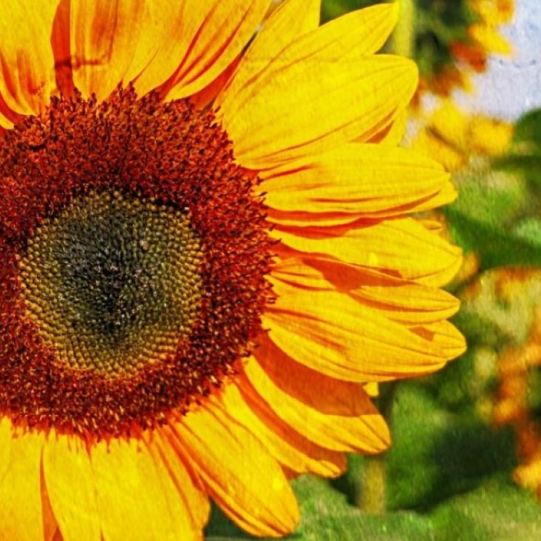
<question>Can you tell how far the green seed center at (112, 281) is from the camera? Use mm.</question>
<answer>~569 millimeters</answer>
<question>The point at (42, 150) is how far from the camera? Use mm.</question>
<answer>~556 millimeters</answer>
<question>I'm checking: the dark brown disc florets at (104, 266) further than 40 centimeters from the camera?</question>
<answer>Yes</answer>
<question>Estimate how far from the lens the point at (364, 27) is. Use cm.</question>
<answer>~57.2 centimeters</answer>
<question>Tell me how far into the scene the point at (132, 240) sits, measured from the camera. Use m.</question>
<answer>~0.565 meters</answer>
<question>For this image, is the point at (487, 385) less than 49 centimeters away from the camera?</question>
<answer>No</answer>
